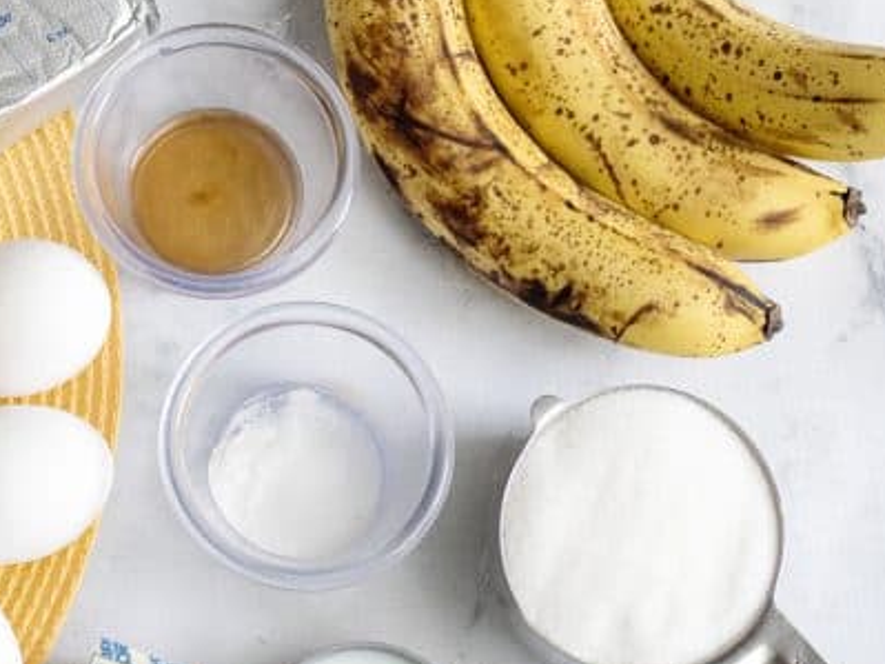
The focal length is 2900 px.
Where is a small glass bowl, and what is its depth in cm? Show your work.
Position in the image: (351, 383)
Edges: (169, 394), (453, 467)
Size in pixels = √((453 - 169)² + (467 - 394)²) = 293 px
Physical size ≈ 8.2 cm
Distance = focal length · physical size / size in pixels = 2900 · 8.2 / 293 = 81.2 cm
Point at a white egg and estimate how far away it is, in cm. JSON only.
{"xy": [12, 483], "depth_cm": 75.8}
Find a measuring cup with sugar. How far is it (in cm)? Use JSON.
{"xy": [673, 574], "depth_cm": 78.7}
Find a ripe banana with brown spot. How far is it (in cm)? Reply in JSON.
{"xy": [580, 27], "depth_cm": 80.2}
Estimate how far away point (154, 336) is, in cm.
82.1
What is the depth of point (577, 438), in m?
0.797
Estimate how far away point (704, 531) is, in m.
0.793
